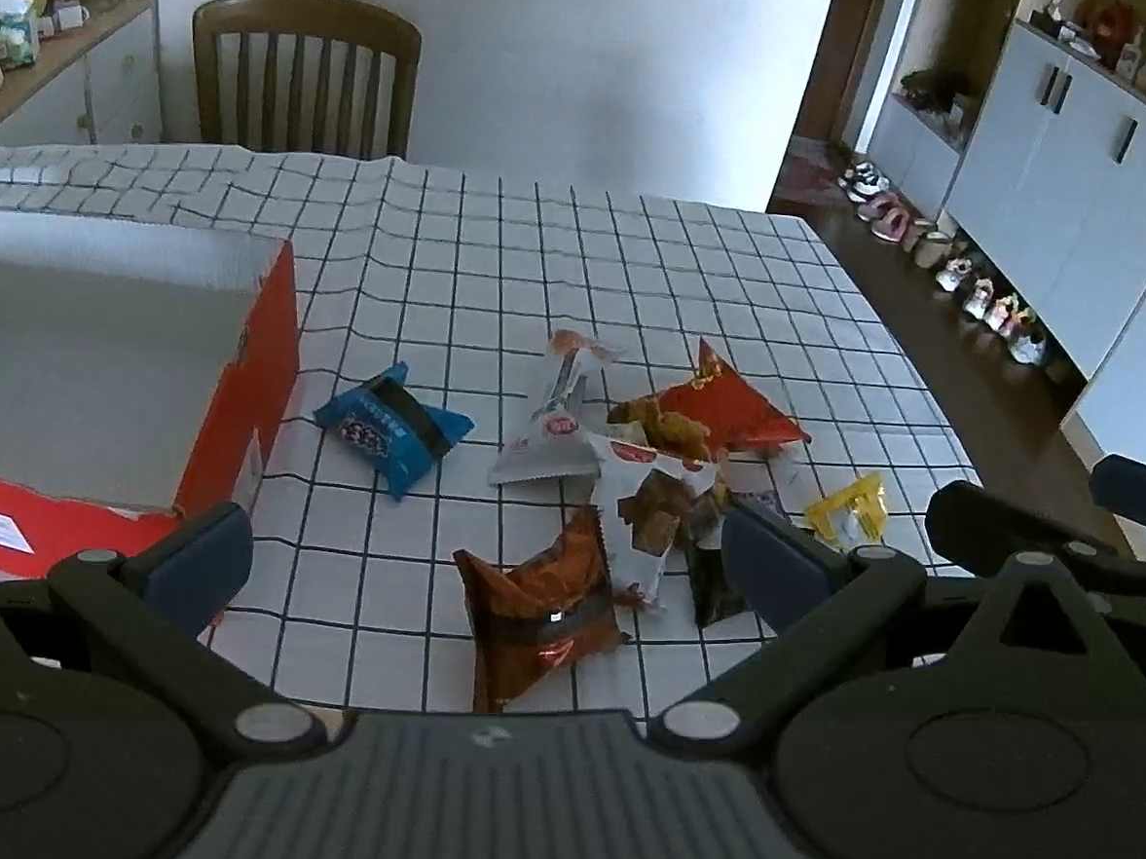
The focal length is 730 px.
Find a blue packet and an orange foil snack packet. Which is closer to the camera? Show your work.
Blue packet: at (401, 433), depth ≈ 42.2 cm
Orange foil snack packet: at (542, 614), depth ≈ 31.4 cm
Depths: 31.4 < 42.2
Answer: orange foil snack packet
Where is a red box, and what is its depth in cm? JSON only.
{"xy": [50, 390], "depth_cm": 44.3}
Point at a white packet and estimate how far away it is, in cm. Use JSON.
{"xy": [547, 447], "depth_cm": 43.1}
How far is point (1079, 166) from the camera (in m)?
1.65
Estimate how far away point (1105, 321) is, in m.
1.55
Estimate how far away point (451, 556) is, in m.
0.40
